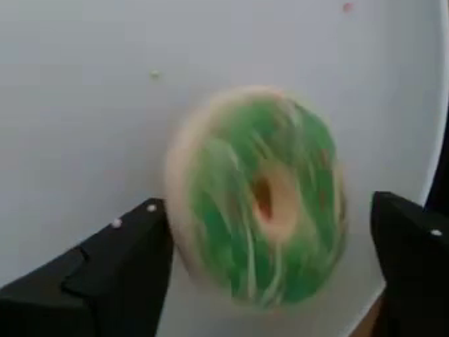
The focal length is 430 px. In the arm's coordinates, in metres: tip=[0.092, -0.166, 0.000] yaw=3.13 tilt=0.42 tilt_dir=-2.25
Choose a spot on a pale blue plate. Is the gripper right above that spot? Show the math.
Pale blue plate: pixel (7, 53)
Where the gripper would land: (275, 210)
Offset right in the image ≈ -0.061 m
Offset up in the image ≈ 0.035 m
Image right, in the arm's axes = (cos(yaw), sin(yaw)) = (cos(3.13), sin(3.13)) = (-1.000, 0.012)
Image up, in the arm's axes = (-sin(yaw), cos(yaw)) = (-0.012, -1.000)
Move = offset right × image right + offset up × image up = -0.061 × (-1.000, 0.012) + 0.035 × (-0.012, -1.000) = (0.061, -0.036) m
Goal = tip + move = (0.092, -0.166) + (0.061, -0.036) = (0.153, -0.202) m
Length of the move = √(0.061² + (-0.036)²) = 0.071 m
Lined up (within 0.02 m)? 0.071 ≥ 0.02, so no
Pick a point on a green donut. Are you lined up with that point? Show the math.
Green donut: pixel (258, 198)
Where the gripper would land: (275, 210)
Offset right in the image ≈ -0.010 m
Offset up in the image ≈ 0.006 m
Image right, in the arm's axes = (cos(yaw), sin(yaw)) = (cos(3.13), sin(3.13)) = (-1.000, 0.012)
Image up, in the arm's axes = (-sin(yaw), cos(yaw)) = (-0.012, -1.000)
Move = offset right × image right + offset up × image up = -0.010 × (-1.000, 0.012) + 0.006 × (-0.012, -1.000) = (0.010, -0.006) m
Goal = tip + move = (0.092, -0.166) + (0.010, -0.006) = (0.102, -0.172) m
Length of the move = √(0.010² + (-0.006)²) = 0.012 m
Lined up (within 0.02 m)? 0.012 < 0.02, so yes
